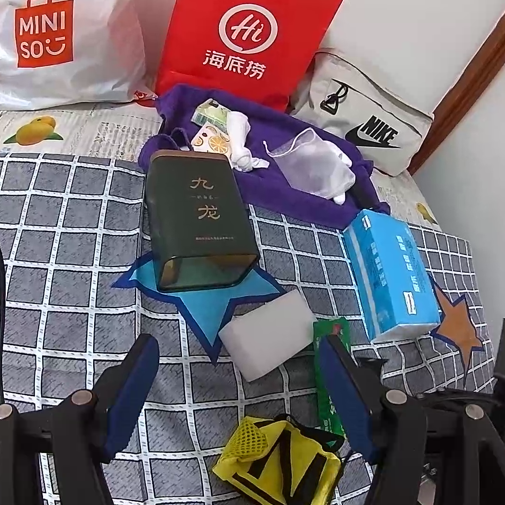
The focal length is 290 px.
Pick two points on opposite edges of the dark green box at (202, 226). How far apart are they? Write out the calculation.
True size ≈ 13.0 cm
Opposite edges: (193, 152), (210, 288)
Apparent size = √((210 - 193)² + (288 - 152)²) = 137 px
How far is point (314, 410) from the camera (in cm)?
23.8
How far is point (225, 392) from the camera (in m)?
0.220
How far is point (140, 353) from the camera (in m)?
0.100
